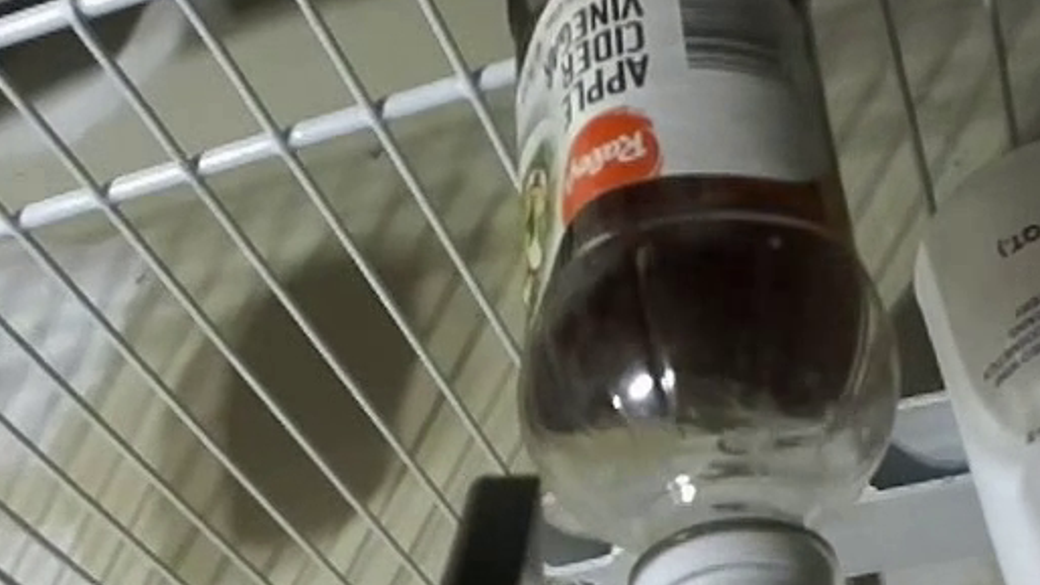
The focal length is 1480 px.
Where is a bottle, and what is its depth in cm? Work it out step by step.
Location: (709, 332)
Endpoints: (528, 308), (876, 297)
Size in pixels = √((876 - 528)² + (308 - 297)²) = 348 px
True size ≈ 5.7 cm
Depth = focal length · true size / size in pixels = 1480 · 5.7 / 348 = 24.2 cm
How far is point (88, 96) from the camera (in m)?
0.357
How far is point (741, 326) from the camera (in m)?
0.224
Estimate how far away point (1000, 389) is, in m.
0.354
